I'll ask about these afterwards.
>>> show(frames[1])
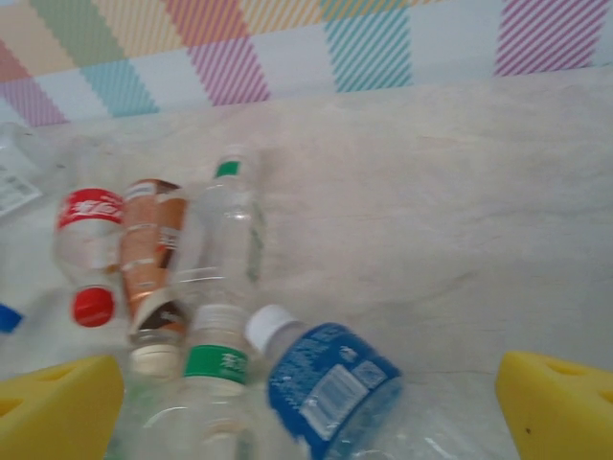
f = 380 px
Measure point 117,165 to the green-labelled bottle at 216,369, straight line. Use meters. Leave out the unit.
0.332
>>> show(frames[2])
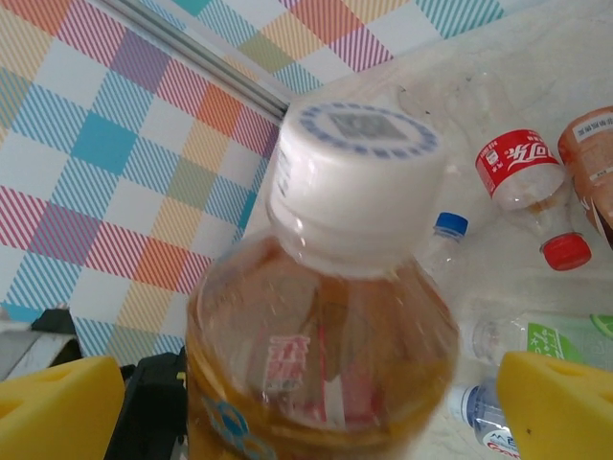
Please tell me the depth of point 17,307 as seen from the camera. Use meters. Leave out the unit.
0.601
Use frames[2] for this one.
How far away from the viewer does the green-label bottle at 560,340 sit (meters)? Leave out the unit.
0.262
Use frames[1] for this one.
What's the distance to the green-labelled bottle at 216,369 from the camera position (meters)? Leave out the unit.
0.219
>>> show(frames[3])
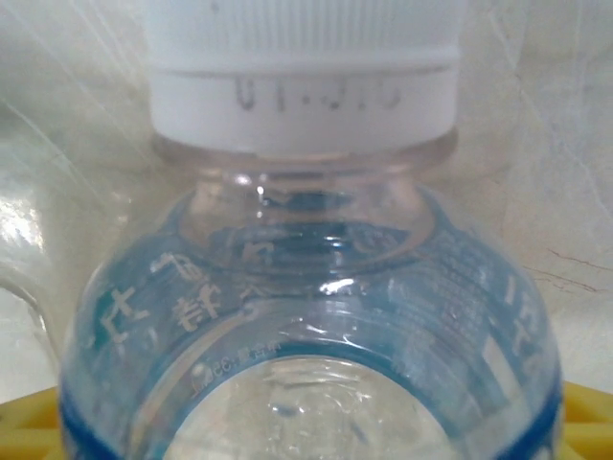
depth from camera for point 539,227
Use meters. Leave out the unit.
0.086
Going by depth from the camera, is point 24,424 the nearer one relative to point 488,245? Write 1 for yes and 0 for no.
1
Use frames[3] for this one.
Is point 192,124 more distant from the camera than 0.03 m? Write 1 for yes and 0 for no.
1
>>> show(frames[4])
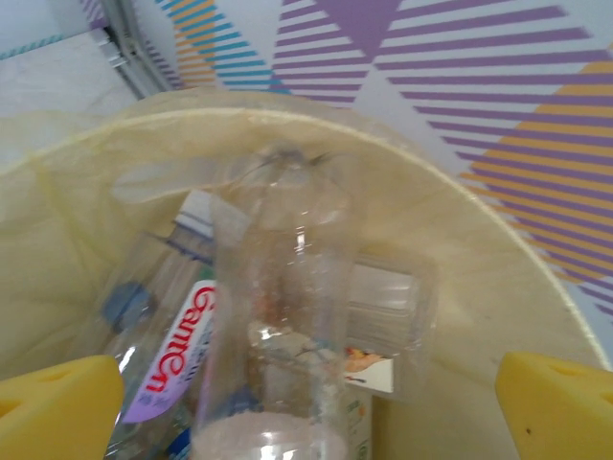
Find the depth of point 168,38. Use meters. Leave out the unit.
0.473
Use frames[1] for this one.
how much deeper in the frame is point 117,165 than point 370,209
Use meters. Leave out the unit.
0.128
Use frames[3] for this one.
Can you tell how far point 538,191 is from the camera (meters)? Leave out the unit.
0.082
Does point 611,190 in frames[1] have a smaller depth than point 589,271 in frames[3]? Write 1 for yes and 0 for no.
0
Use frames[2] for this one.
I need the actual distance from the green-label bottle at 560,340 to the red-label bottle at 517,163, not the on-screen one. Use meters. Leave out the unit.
0.152
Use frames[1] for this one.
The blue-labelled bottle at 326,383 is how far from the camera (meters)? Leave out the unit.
0.179
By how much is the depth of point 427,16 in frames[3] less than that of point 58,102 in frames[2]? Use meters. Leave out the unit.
0.562
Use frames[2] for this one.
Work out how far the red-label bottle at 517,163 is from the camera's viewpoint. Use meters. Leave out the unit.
0.328
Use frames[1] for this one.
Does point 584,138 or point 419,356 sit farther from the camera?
point 584,138
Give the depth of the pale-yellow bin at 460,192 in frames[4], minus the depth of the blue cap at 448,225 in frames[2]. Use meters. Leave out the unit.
-0.227
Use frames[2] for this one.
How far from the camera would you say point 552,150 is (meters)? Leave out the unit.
0.370
